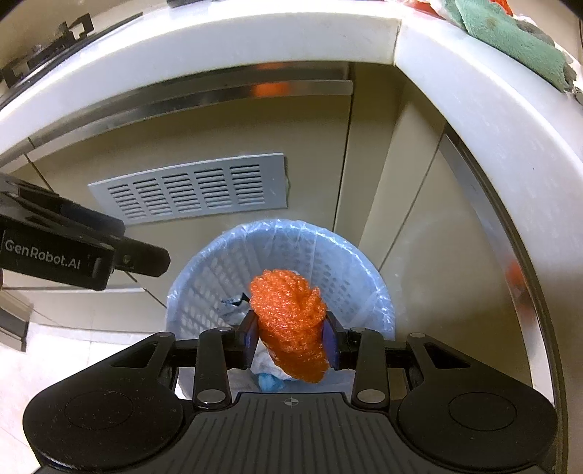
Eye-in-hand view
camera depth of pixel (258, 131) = 22.4 centimeters
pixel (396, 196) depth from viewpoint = 24.4 centimeters
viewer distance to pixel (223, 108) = 20.1 centimeters
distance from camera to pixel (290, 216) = 32.7 centimeters
